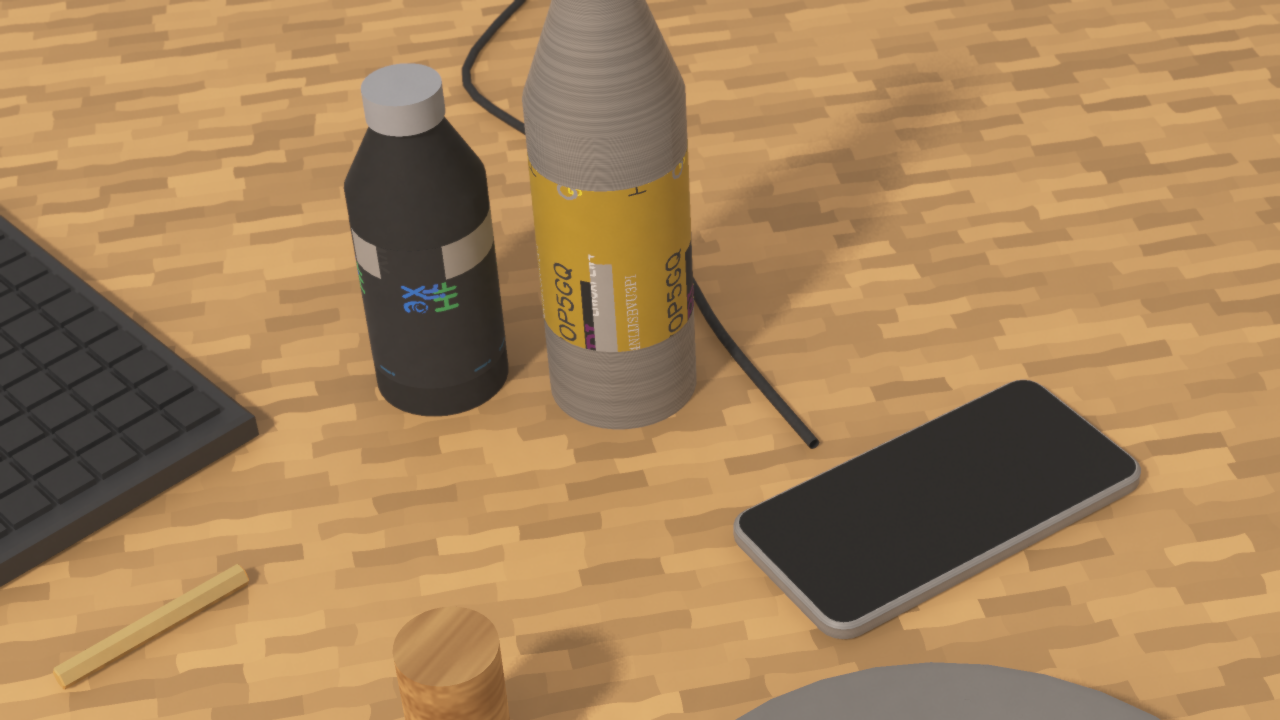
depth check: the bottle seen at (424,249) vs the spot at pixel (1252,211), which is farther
The spot at pixel (1252,211)
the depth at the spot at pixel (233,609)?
About 72.2 cm
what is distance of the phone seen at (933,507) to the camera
About 73.4 cm
